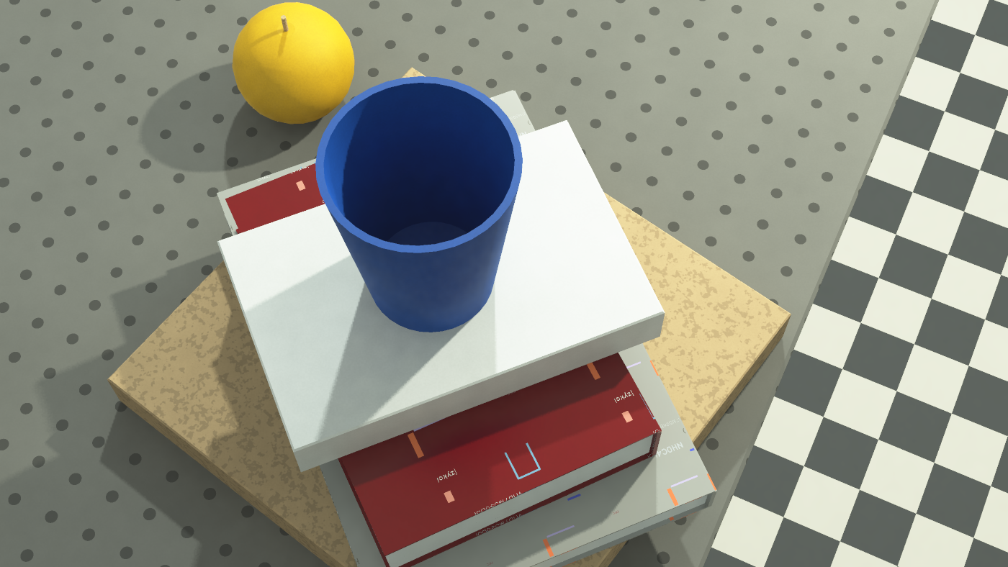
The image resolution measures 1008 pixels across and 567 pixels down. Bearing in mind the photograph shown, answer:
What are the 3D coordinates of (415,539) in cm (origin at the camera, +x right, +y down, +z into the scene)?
(-3.6, 10.4, 60.1)

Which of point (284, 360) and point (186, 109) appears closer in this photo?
point (284, 360)

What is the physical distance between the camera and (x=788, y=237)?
75.4 cm

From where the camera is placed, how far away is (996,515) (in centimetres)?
141.9

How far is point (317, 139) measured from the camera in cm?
78.2

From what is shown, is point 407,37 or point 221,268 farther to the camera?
point 407,37

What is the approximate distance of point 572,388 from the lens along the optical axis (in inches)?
24.84

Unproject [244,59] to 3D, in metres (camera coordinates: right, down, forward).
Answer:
(-0.132, -0.114, 0.747)

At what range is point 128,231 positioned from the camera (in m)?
0.76

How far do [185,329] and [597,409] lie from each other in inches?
8.19

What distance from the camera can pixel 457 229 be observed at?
63.3 centimetres

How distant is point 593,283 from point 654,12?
0.817 ft

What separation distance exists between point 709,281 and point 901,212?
923 mm

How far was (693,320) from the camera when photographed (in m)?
0.70

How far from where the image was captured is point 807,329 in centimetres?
151.0

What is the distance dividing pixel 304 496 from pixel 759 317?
0.753ft

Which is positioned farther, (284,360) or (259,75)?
(259,75)
